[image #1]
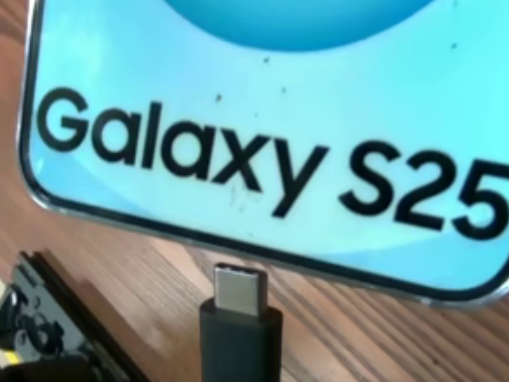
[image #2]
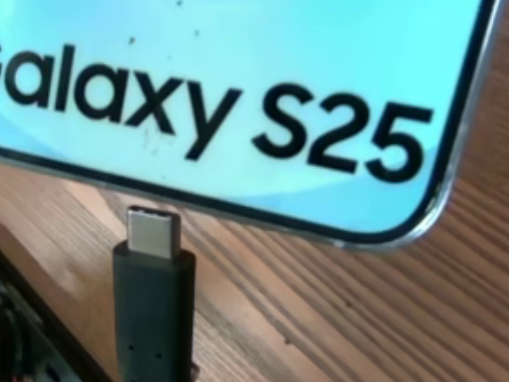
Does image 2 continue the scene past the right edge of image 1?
yes
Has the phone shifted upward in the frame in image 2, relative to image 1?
yes
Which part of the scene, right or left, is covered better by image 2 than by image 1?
right
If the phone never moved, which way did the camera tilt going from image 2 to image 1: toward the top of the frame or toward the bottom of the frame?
toward the top of the frame
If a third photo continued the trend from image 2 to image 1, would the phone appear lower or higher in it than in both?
lower
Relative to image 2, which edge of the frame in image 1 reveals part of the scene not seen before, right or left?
left
